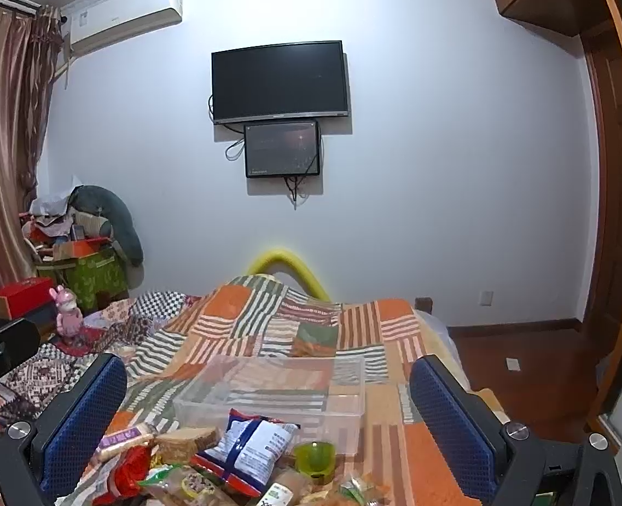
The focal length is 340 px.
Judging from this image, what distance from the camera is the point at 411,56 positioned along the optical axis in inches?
63.46

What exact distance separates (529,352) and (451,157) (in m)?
1.224

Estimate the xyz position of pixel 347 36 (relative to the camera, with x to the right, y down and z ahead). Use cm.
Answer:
(24.2, -120.3, 160.8)

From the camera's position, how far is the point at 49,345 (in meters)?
0.909

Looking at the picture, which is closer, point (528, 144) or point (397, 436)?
point (397, 436)

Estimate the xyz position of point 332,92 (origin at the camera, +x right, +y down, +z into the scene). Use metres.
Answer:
(0.130, -0.831, 1.628)

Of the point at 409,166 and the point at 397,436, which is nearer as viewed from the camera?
the point at 397,436

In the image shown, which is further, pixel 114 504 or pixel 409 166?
pixel 409 166

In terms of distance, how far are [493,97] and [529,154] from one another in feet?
1.298

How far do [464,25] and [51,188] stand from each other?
2.940 metres

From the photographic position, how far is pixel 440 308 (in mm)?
1911

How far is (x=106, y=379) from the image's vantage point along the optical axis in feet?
0.288

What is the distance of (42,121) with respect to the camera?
167.0cm

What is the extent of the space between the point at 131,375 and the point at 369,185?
147.7 centimetres

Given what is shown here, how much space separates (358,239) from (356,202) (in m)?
0.197

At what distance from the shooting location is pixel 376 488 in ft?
0.974

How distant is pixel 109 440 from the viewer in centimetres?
37.2

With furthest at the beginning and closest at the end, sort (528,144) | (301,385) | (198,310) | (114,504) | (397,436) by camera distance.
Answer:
1. (528,144)
2. (198,310)
3. (301,385)
4. (397,436)
5. (114,504)

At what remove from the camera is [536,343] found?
1.750 m

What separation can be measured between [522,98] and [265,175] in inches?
64.67

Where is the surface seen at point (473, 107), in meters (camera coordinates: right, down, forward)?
(0.949, -0.825, 1.648)

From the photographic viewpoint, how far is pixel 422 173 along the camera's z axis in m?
1.750

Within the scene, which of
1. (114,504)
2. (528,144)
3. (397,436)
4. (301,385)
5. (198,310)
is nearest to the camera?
(114,504)
